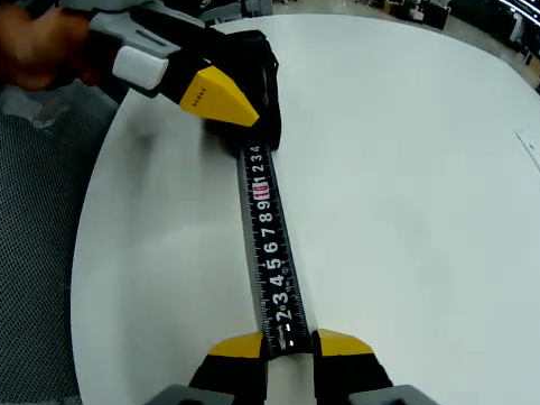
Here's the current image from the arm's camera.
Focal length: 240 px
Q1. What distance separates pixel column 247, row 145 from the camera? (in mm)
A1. About 176 millimeters.

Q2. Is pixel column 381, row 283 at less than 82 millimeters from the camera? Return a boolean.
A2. False

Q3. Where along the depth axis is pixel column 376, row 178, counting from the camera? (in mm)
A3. About 170 millimeters.

